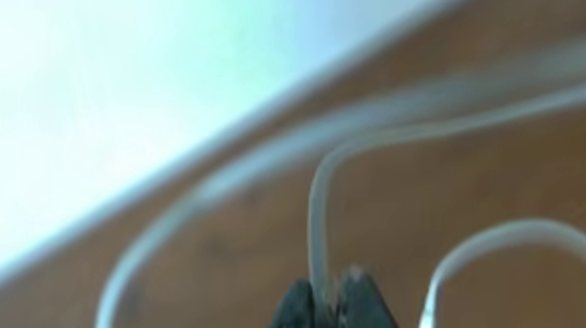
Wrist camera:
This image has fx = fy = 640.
Estimate the distance from the camera to the point at column 107, row 327. (in metres) No need to be exact. About 0.47 metres
The point at column 386, row 285 is how far from the point at column 179, row 285 (metres)? No need to be exact. About 0.15 metres
For this image, determine the depth of the point at column 117, row 287. (in metres) No need to be exact. About 0.48 metres
please estimate depth for the point at column 179, row 285
(in metres) No need to be exact. About 0.47 metres
I want the depth gap: how far behind the point at column 386, row 285 is the point at column 10, row 275 (metres)? No need to be exact. About 0.09 metres
